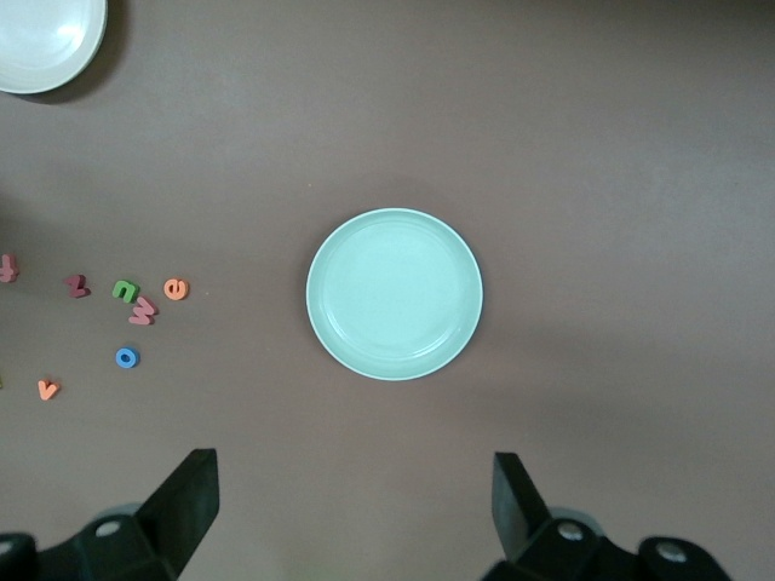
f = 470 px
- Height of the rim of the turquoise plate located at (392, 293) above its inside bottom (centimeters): 1.5 centimeters
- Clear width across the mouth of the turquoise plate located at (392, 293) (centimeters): 19.0 centimeters
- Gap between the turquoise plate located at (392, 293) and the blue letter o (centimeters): 22.4 centimeters
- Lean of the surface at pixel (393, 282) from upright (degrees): 88 degrees
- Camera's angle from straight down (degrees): 11 degrees
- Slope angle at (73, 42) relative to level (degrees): 15 degrees
